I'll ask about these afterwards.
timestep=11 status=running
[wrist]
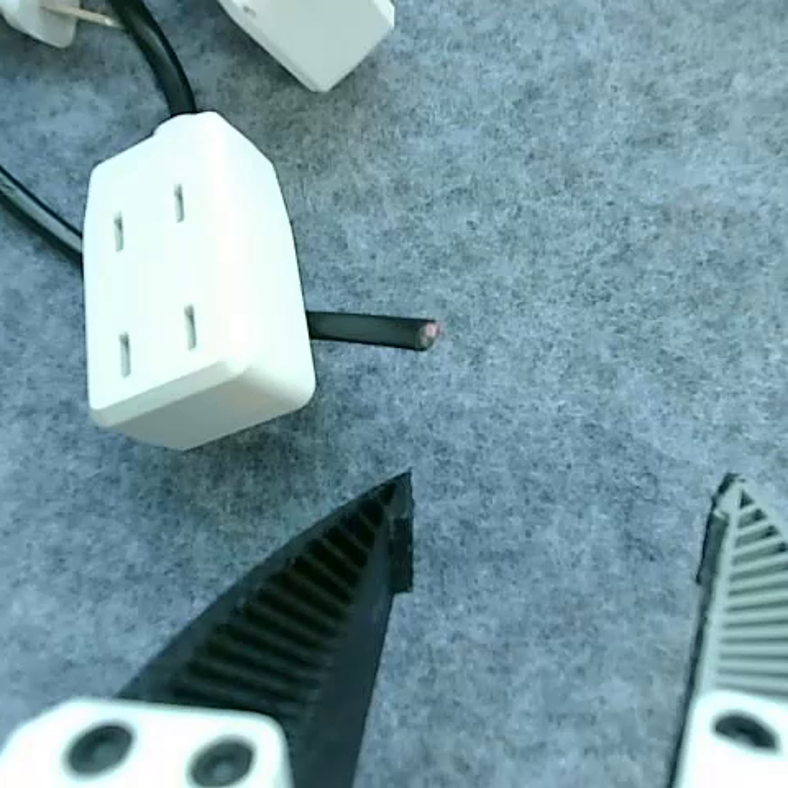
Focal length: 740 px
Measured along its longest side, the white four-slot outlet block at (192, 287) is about 1.8 inches.
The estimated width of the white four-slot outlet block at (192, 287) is 1.2 inches.
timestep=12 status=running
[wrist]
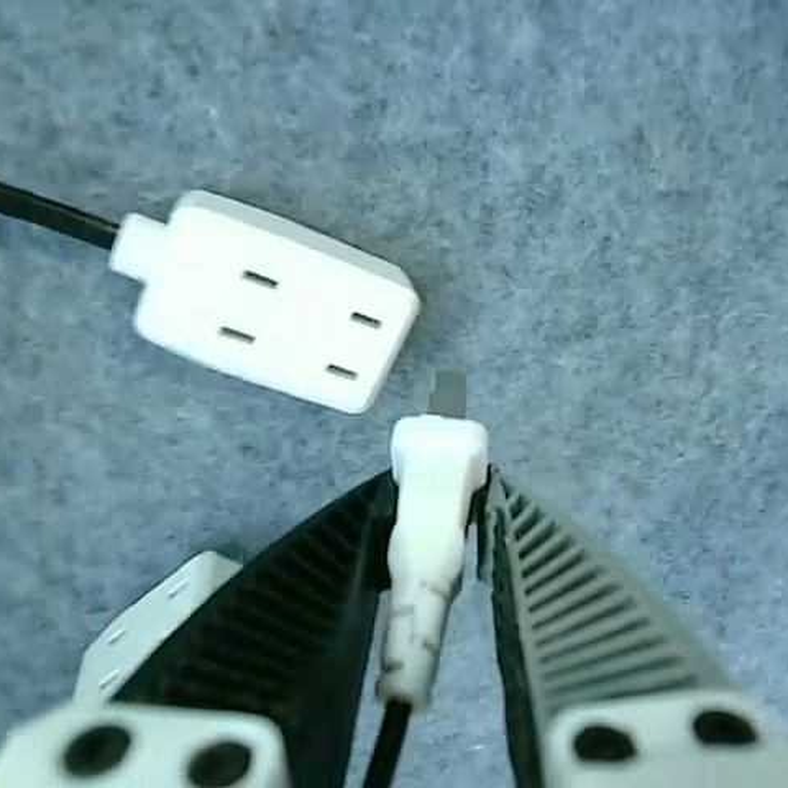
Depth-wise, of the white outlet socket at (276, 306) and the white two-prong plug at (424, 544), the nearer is the white two-prong plug.
